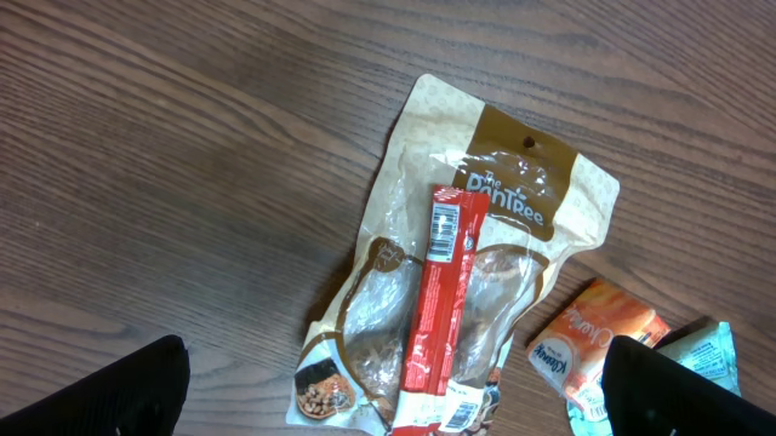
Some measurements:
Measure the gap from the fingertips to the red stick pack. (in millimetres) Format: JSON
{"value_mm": 164}
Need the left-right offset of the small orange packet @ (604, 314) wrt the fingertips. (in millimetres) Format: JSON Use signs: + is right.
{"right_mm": 138}
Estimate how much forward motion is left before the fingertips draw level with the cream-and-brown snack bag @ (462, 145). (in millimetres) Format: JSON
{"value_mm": 155}
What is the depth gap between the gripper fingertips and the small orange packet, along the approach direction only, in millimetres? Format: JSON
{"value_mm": 128}
